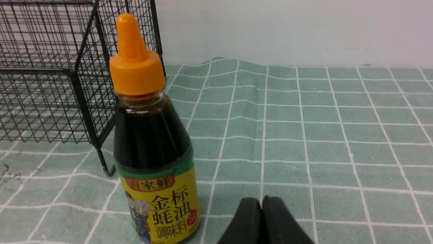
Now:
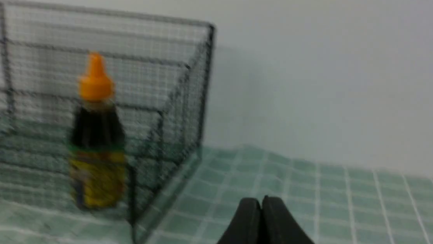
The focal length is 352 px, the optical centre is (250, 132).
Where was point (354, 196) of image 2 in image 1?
[337, 93]
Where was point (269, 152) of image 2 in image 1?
[242, 63]
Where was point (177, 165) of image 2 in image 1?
hidden
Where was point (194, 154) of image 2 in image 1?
hidden
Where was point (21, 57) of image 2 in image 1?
out of view
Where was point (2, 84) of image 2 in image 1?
out of view
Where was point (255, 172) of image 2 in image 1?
[230, 84]
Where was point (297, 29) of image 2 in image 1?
out of view
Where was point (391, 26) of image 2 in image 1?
out of view
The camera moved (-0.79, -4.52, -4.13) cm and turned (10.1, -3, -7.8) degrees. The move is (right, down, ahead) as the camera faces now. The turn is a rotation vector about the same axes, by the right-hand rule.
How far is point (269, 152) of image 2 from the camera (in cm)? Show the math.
Match in image 1: (242, 63)
Lens distortion: small
Without the rotation = (242, 63) rotated by (-10.1, 3, 7.8) degrees = (265, 127)
Disparity in y = 127 − 152 = -25 px
Pixels from centre = 127 − 132 = -5 px
Depth = (focal length × move down − pixels from centre × move ahead) / disparity = (352 × (-4.52) − (-5) × (-4.13)) / (-25) = (-1591.04 − 20.65) / (-25) = -1611.69 / (-25) = 64.5 cm
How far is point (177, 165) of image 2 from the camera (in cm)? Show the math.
Match in image 1: hidden, so can't triangulate
Depth by eye ≈ 50.5 cm
